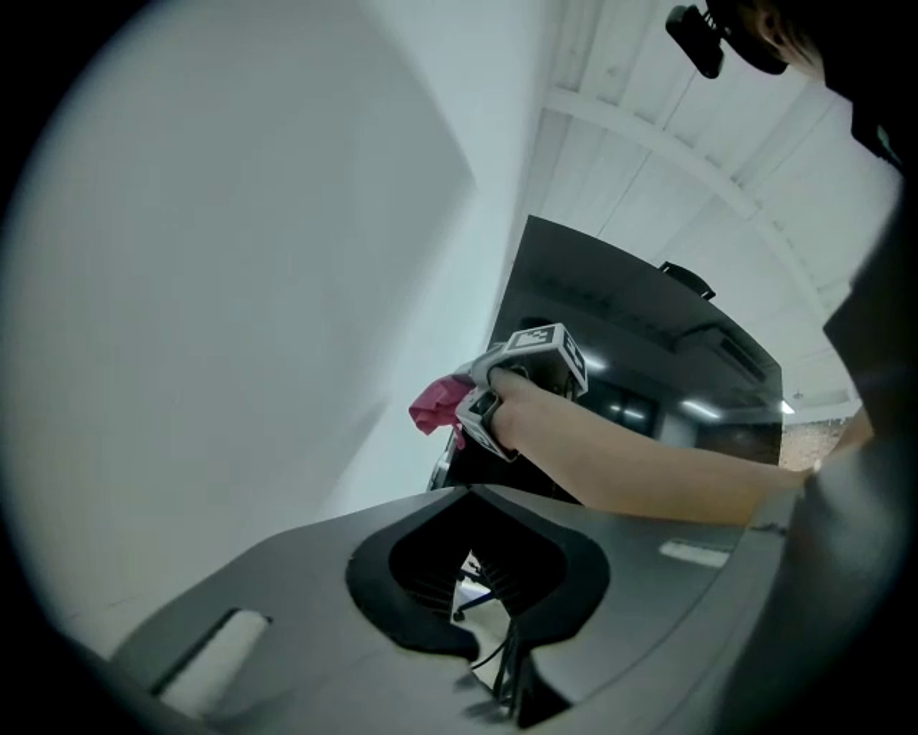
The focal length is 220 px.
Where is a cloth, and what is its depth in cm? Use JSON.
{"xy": [432, 409], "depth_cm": 30.8}
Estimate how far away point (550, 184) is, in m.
1.243
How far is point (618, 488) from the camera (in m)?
0.121
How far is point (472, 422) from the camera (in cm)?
21.8
